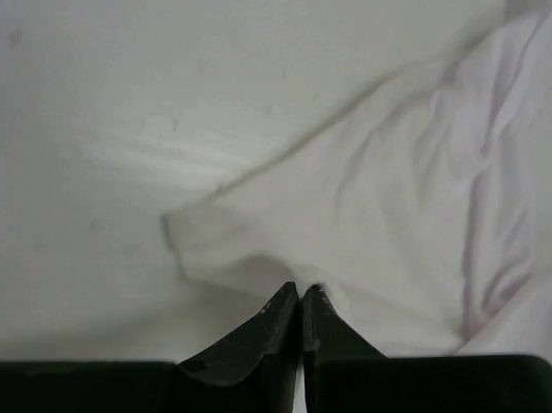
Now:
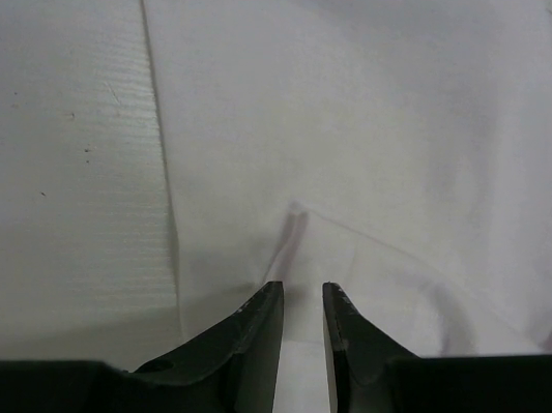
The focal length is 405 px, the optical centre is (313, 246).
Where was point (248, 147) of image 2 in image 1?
hidden
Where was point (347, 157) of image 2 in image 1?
hidden
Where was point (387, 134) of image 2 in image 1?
hidden
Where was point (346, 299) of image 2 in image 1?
on the gripper
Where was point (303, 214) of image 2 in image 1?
out of view
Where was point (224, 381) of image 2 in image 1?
on the gripper
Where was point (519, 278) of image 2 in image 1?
out of view
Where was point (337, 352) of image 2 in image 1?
on the gripper
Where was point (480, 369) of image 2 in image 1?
on the gripper
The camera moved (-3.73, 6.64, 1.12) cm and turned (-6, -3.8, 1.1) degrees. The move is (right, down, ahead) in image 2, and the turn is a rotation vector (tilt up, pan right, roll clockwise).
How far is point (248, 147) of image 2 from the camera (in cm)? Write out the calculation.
In image 1: hidden, so can't triangulate
Depth by eye ≈ 15.0 cm
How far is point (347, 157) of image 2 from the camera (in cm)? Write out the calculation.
In image 1: hidden, so can't triangulate
Depth by eye ≈ 17.4 cm
